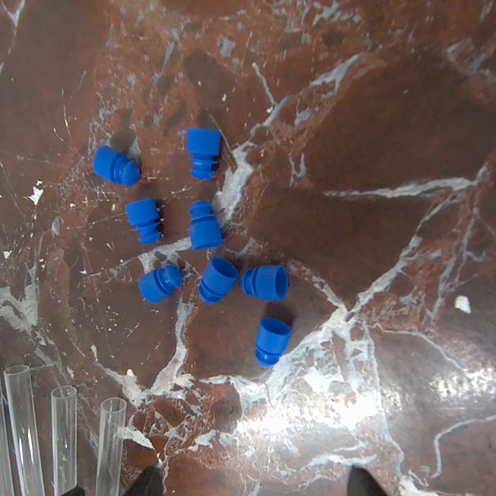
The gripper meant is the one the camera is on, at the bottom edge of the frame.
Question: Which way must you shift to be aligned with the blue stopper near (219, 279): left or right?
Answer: I'm going with left.

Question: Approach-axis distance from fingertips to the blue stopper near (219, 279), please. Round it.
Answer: The blue stopper near (219, 279) is 0.08 m ahead.

